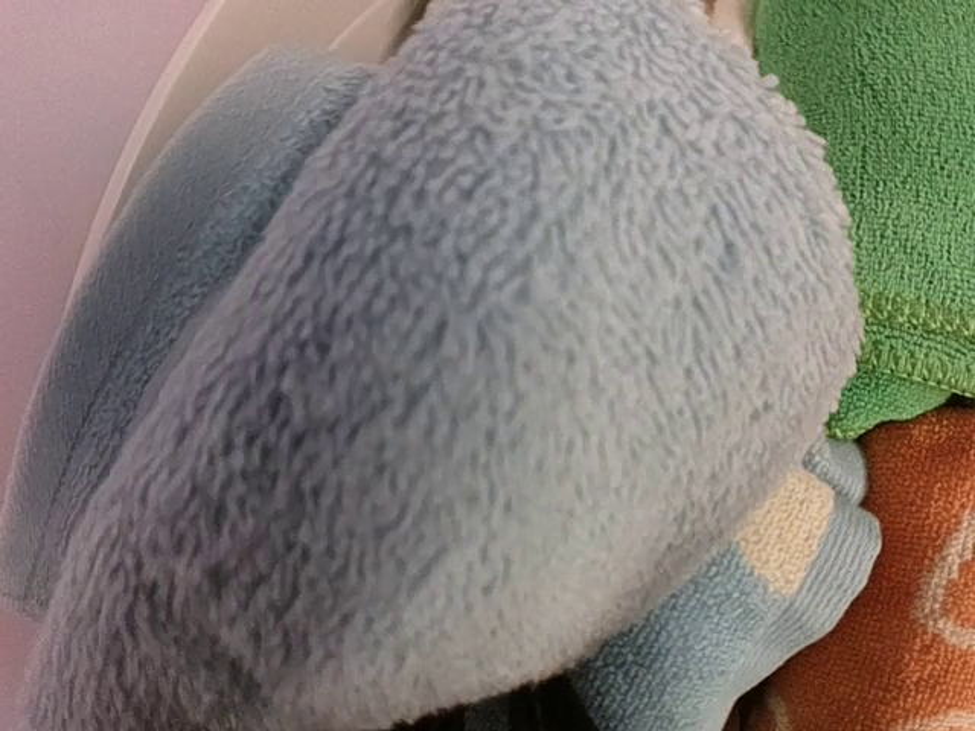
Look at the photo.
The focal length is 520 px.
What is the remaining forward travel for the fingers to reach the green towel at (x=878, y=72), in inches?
1.0
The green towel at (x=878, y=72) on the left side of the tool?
no
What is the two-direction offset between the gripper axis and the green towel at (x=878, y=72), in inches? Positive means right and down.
3.0, -4.4
